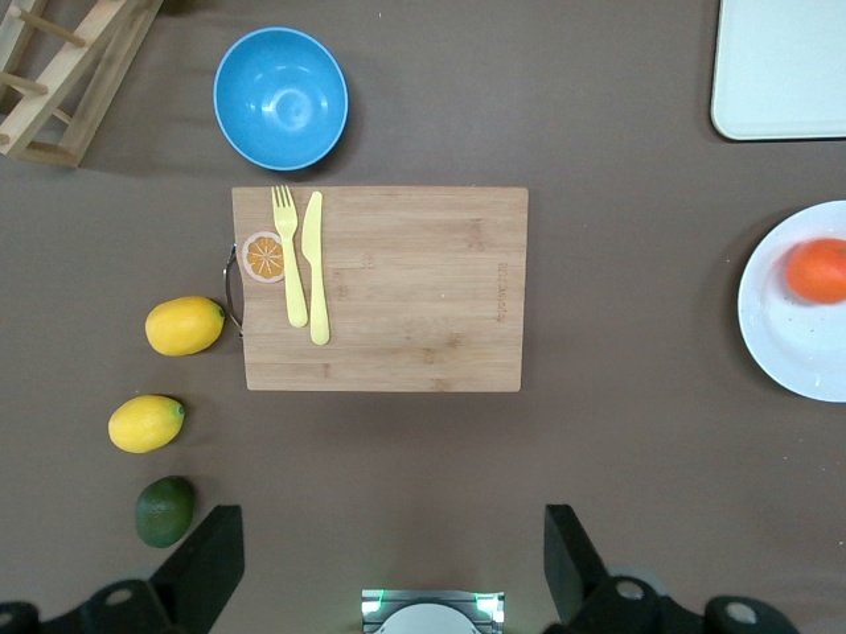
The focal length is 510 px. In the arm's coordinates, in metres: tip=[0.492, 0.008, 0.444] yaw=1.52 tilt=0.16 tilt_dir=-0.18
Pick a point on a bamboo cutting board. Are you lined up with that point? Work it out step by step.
Bamboo cutting board: pixel (424, 263)
Spot straight below the gripper: (425, 283)
Offset right in the picture ≈ 0.000 m
Offset up in the picture ≈ 0.023 m
Picture right, in the arm's axes = (cos(yaw), sin(yaw)) = (cos(1.52), sin(1.52)) = (0.051, 0.999)
Picture up, in the arm's axes = (-sin(yaw), cos(yaw)) = (-0.999, 0.051)
Move = offset right × picture right + offset up × picture up = 0.000 × (0.051, 0.999) + 0.023 × (-0.999, 0.051) = (-0.023, 0.001) m
Target = tip + move = (0.492, 0.008) + (-0.023, 0.001) = (0.469, 0.009) m
Distance to move = √((-0.023)² + 0.001²) = 0.023 m
Lined up (within 0.02 m)? 0.023 ≥ 0.02, so no
